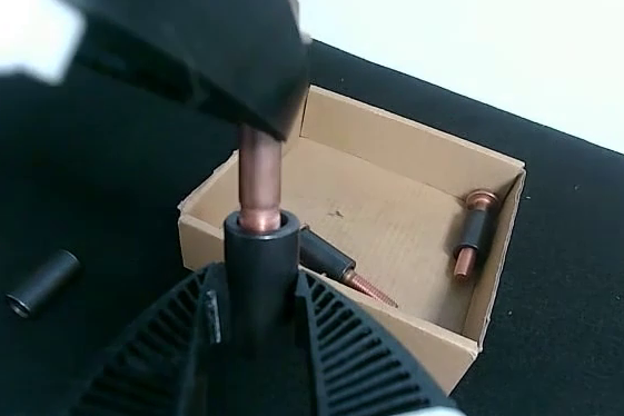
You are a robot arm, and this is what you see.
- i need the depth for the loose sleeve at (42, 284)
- Relative to the camera, the loose sleeve at (42, 284) sits at a depth of 250 millimeters.
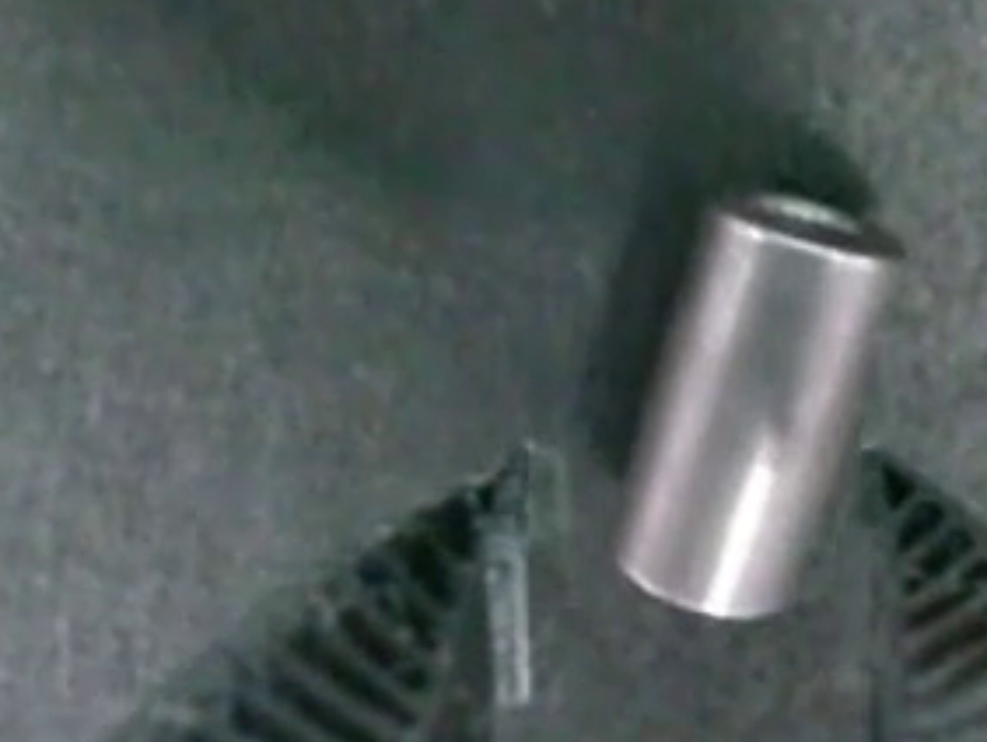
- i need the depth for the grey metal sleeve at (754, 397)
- Relative to the camera, the grey metal sleeve at (754, 397) sits at a depth of 134 millimeters.
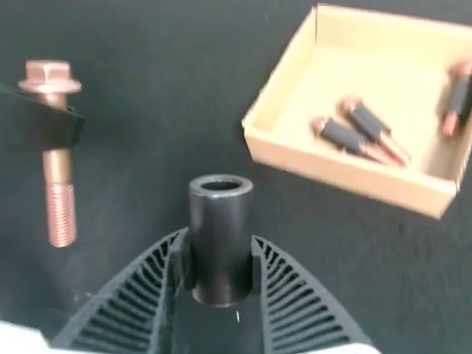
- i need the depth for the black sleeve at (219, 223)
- Relative to the camera, the black sleeve at (219, 223) sits at a depth of 113 millimeters.
